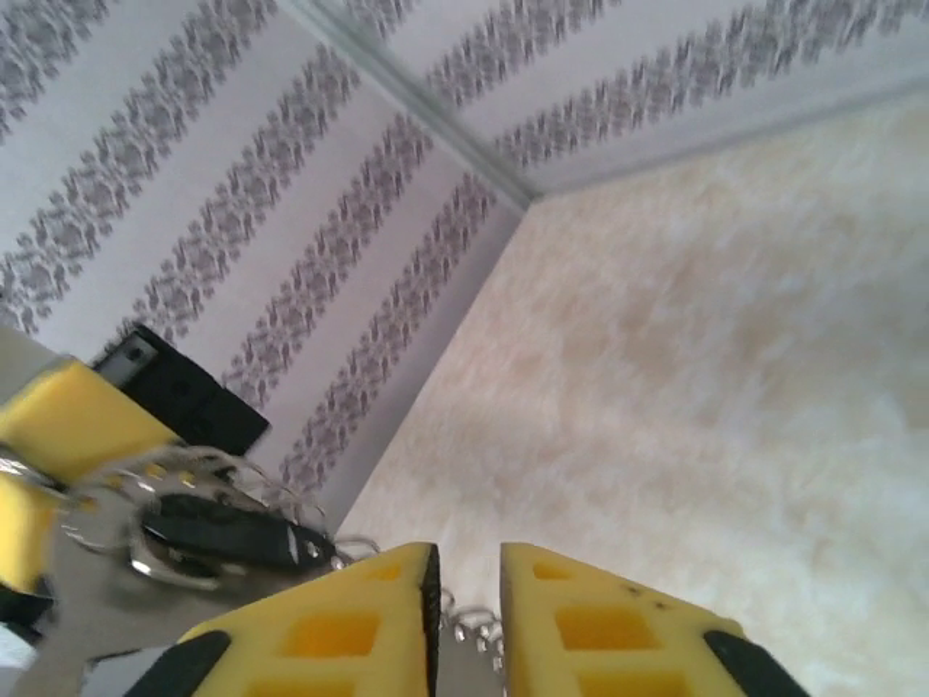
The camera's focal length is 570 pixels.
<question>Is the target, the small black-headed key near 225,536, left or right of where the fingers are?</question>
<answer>Easy: left.</answer>
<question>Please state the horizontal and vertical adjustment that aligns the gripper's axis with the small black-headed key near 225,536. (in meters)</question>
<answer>It's 0.057 m to the left and 0.024 m down.</answer>
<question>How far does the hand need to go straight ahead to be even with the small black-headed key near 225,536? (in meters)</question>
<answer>0.033 m or so.</answer>
